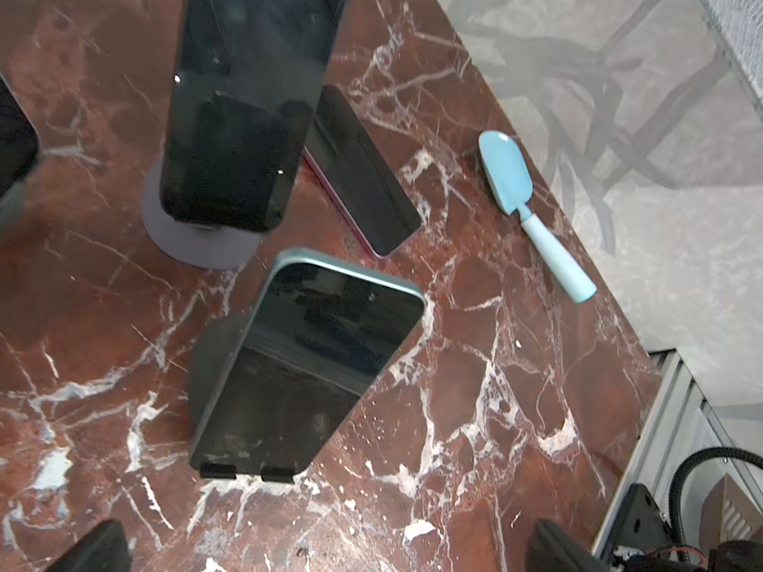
Input: Imagine someone sliding the black stand at x=204, y=247 over to the pale-edged phone at x=337, y=314. Right or left, in the image?
Output: Right
Input: Which is true of the black stand at x=204, y=247 compared with the pale-edged phone at x=337, y=314: it is farther from the camera, or it is closer to the camera?
Output: Farther
